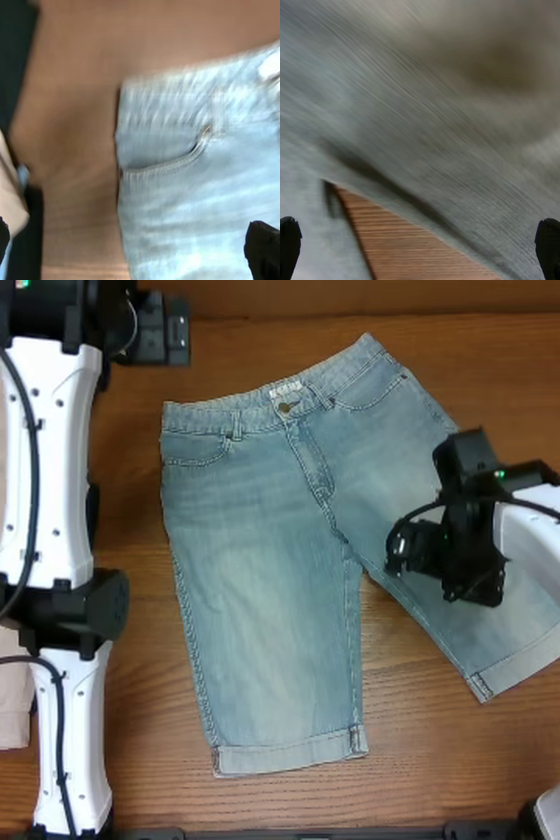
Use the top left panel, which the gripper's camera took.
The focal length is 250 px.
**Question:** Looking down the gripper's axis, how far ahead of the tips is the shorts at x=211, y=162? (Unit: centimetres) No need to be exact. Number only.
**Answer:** 18

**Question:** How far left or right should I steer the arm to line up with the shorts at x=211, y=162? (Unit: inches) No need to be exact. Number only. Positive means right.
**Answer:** 4

